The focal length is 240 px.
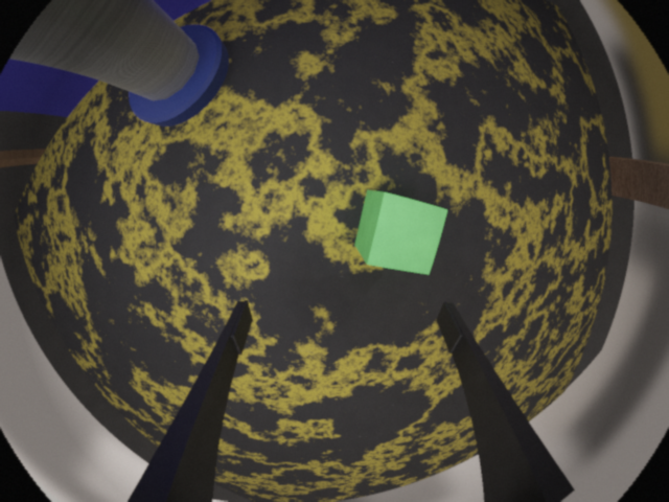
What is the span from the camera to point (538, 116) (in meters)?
0.157

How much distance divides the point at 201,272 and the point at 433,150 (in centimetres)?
21.5

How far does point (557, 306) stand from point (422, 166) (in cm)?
32.0

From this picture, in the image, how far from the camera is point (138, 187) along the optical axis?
5.85 inches

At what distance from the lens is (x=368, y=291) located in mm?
193

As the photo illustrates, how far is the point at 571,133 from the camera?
16.4cm

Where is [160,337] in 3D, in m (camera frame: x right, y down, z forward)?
(-0.185, 0.092, 0.190)

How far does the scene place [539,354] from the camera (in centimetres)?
26.5

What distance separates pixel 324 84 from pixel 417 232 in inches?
4.97

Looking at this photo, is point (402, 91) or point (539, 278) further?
point (539, 278)

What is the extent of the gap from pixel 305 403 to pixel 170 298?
183 mm

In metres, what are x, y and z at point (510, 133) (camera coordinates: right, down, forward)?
(0.170, -0.114, 0.162)

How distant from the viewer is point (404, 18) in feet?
0.414

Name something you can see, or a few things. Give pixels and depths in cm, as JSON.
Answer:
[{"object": "cube", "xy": [399, 232], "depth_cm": 13.5}]

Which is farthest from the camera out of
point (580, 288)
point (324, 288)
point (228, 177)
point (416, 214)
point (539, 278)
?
point (580, 288)

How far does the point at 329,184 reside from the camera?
166mm

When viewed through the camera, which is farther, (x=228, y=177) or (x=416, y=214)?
(x=228, y=177)

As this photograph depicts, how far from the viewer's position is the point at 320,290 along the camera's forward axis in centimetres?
18.9
